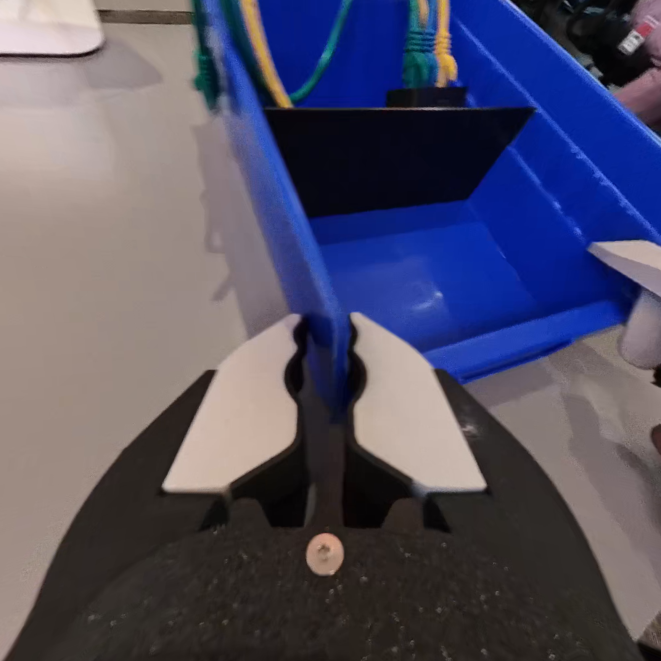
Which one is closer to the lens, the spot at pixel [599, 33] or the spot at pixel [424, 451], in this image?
the spot at pixel [424, 451]
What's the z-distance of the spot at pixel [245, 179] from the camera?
about 22.7 cm
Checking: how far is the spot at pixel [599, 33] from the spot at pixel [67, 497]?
about 227.6 cm
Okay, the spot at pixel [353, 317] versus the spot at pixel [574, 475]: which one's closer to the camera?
the spot at pixel [353, 317]
